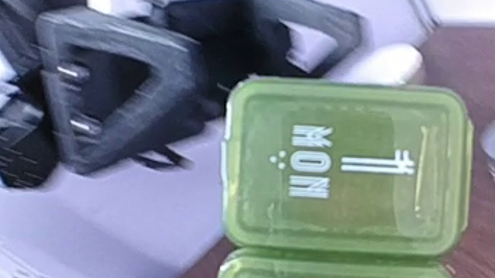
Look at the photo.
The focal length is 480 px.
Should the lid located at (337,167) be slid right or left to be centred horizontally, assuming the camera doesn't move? left
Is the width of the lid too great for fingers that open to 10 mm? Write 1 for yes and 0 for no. 1
